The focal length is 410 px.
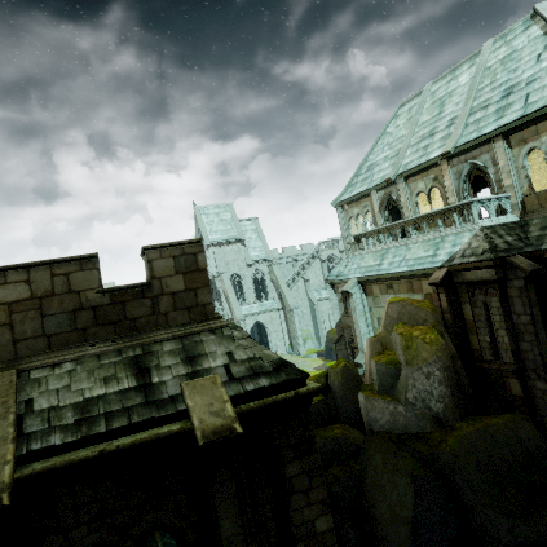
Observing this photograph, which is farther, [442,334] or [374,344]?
[374,344]

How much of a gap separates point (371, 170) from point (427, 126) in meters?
5.11

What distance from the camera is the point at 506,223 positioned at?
1847 centimetres

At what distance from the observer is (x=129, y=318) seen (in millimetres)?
8915

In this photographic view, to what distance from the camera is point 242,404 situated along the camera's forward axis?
8.44m

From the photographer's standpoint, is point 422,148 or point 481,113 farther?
point 422,148

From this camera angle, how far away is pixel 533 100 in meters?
18.0

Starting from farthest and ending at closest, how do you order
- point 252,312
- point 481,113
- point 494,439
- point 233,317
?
1. point 252,312
2. point 233,317
3. point 481,113
4. point 494,439

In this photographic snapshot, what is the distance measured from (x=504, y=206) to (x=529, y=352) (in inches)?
252

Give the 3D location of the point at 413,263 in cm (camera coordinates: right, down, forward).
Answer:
(670, -53, 2078)

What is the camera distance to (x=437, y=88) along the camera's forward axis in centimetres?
2600

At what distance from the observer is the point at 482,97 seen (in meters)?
21.3

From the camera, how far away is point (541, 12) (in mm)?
19743

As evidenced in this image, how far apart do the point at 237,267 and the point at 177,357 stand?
45.5m

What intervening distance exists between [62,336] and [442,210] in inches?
678

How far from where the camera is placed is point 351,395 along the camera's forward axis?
67.3 ft

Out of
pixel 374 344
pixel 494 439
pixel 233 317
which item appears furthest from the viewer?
pixel 233 317

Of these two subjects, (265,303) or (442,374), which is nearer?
(442,374)

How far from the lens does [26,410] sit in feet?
24.3

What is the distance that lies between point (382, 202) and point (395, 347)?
1175 centimetres

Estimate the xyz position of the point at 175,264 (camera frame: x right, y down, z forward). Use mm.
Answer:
(-2292, -212, 9373)

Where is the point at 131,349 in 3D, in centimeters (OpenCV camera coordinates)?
(-303, 161, 861)

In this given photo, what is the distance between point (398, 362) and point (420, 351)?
1.18 meters
